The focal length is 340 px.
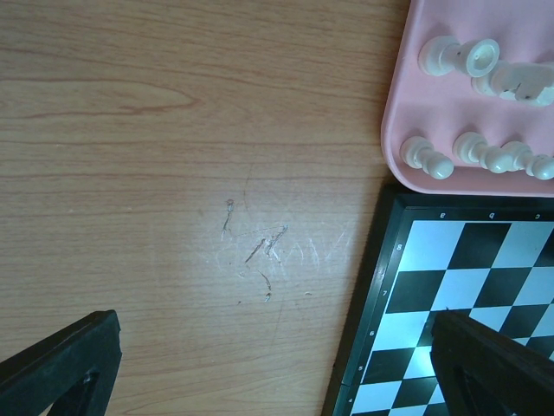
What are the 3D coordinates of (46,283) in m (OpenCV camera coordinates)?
(-0.116, 0.038, 0.171)

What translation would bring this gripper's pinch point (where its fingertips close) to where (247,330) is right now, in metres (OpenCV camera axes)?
(-0.017, 0.041, 0.117)

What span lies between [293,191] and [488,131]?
0.355ft

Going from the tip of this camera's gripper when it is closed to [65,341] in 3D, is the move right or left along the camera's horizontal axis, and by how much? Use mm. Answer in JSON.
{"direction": "left", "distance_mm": 46}

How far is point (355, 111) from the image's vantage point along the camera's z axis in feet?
0.530

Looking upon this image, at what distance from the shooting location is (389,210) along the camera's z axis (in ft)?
0.578

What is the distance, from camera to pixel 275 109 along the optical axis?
15.4 centimetres

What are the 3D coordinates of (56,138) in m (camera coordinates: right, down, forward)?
(-0.092, -0.030, 0.142)

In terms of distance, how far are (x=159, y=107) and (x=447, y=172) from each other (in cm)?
13.0

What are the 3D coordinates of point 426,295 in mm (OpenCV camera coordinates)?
(93, 52, 204)

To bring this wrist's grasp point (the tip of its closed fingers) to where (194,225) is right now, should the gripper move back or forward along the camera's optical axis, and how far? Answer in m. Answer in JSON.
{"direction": "forward", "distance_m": 0.077}

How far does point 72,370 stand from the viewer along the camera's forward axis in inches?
2.86

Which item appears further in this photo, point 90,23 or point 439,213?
point 439,213

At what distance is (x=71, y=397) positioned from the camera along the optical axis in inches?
3.11

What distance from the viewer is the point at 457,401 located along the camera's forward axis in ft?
0.273

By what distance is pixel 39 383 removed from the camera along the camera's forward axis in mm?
63

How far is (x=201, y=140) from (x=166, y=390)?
0.169m

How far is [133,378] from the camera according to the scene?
211 millimetres

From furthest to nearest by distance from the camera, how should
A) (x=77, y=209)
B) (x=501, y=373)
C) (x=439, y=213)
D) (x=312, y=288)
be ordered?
1. (x=312, y=288)
2. (x=439, y=213)
3. (x=77, y=209)
4. (x=501, y=373)

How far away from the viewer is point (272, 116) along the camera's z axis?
0.155 m

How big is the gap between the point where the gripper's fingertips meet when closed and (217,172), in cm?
8.9

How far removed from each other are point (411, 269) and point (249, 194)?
0.334 ft

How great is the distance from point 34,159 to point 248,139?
93mm

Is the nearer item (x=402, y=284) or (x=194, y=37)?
(x=194, y=37)

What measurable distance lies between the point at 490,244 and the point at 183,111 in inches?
7.23

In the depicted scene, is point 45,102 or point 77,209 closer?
point 45,102

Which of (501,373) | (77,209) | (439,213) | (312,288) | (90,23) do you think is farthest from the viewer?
(312,288)
